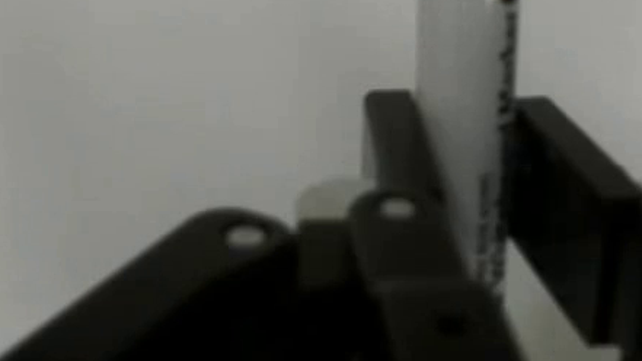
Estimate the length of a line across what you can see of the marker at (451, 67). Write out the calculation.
Actual span ≈ 1.5 cm
Edge pixels: (415, 66), (514, 71)
Apparent span = √((514 − 415)² + (71 − 66)²) = 99 px
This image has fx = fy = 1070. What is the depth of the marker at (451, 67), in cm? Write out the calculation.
Depth = focal length × actual span / apparent span = 1070 × 1.5 / 99 = 16.2 cm
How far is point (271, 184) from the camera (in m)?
0.33
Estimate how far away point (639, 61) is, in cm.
31.3
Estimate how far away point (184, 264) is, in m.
0.12
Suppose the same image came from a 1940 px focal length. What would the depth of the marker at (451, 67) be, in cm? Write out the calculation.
Depth = focal length × actual span / apparent span = 1940 × 1.5 / 99 = 29.4 cm
